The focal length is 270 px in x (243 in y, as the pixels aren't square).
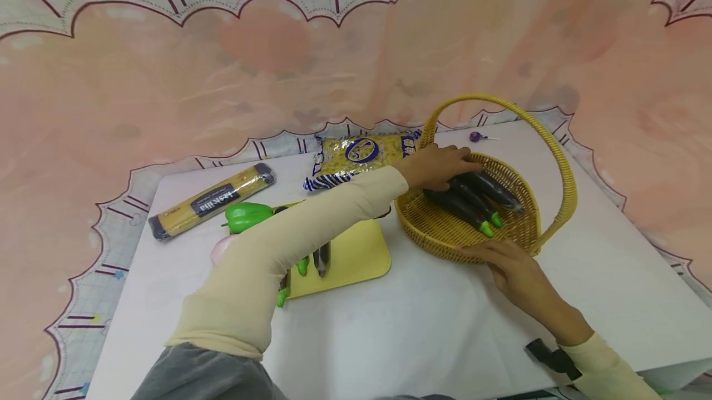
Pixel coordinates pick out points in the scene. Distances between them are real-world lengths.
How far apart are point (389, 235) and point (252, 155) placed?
1.359 feet

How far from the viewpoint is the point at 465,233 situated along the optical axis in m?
0.529

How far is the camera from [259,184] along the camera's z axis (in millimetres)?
613

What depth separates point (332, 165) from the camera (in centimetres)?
61.6

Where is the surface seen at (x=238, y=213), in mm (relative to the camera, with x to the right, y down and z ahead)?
(-240, 28, 511)

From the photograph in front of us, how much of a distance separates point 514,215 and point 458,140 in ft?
0.843

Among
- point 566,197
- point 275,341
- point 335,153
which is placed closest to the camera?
point 566,197

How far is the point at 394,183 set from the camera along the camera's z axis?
1.121 feet

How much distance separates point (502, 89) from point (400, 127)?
24.9cm

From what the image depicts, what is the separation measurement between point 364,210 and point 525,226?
333mm

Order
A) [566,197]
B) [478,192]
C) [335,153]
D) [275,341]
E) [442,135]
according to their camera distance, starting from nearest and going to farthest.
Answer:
[566,197] < [275,341] < [478,192] < [335,153] < [442,135]

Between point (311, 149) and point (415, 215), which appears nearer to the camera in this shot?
point (415, 215)

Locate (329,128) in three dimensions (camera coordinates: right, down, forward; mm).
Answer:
(-81, -194, 648)

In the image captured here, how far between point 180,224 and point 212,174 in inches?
7.00

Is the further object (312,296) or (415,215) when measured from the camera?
(415,215)

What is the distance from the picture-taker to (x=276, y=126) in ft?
2.064

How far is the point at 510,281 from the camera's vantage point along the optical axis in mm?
365

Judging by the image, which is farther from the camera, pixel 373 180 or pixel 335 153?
pixel 335 153

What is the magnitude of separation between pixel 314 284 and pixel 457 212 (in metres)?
0.323

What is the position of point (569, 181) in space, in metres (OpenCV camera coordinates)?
(0.234, -0.024, 0.302)

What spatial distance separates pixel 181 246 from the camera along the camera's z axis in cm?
55.0

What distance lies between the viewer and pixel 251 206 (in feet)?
1.775

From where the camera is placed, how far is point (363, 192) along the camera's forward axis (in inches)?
12.74
